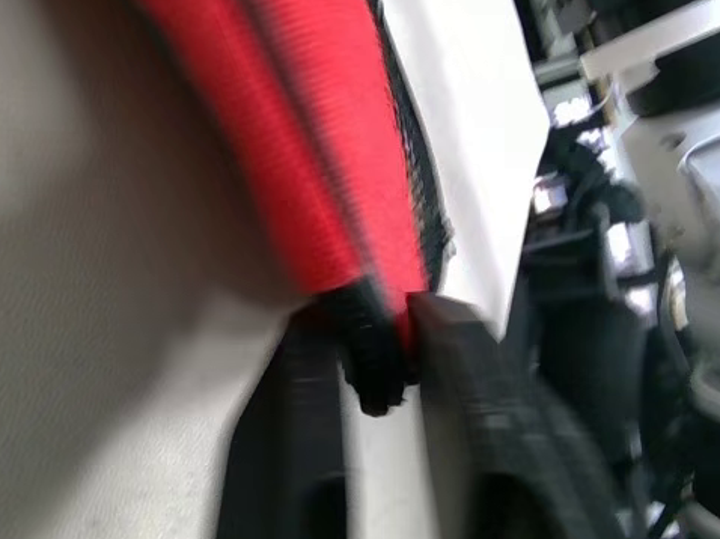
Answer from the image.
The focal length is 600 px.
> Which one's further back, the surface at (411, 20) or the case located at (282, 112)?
surface at (411, 20)
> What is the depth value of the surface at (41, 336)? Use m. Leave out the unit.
0.091
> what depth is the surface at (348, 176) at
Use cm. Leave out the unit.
8.5
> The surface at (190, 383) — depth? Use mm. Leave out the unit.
116
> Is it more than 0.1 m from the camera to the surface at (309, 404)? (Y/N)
N
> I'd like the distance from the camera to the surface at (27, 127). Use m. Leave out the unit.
0.093
